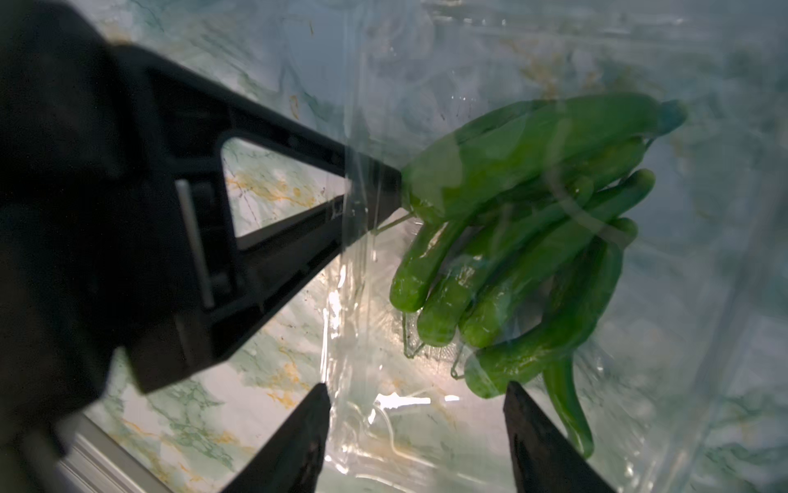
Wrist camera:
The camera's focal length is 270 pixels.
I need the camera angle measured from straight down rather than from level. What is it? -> 19°
